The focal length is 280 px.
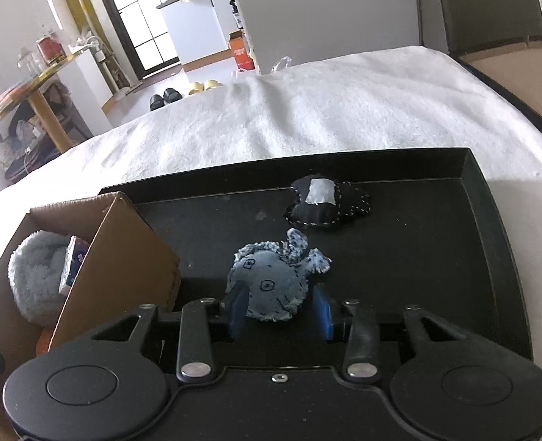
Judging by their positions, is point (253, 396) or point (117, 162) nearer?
point (253, 396)

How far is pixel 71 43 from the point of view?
1915mm

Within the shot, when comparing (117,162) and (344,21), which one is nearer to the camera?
(117,162)

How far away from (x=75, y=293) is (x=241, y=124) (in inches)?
12.70

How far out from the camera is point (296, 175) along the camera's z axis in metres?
0.240

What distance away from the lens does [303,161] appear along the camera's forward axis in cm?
22.9

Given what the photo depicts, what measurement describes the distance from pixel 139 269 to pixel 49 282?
82 mm

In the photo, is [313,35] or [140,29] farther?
[140,29]

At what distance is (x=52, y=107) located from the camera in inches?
42.56

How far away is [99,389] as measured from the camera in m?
0.044

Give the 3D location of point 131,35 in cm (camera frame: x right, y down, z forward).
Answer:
(-154.6, -200.3, 229.6)

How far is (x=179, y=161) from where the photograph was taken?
0.365m

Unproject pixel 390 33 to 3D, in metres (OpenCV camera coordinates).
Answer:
(0.604, -0.959, 1.117)

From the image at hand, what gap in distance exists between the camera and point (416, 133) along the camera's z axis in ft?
0.863

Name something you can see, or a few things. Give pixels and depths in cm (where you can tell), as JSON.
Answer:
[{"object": "black tray", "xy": [423, 258], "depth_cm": 17.1}, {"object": "denim bunny toy", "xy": [269, 284]}, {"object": "gold table", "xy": [36, 84]}, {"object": "black stitched toy", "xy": [321, 206], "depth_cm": 20.8}]

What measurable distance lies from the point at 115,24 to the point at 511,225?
11.293 feet

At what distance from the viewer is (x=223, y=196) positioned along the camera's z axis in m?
0.269
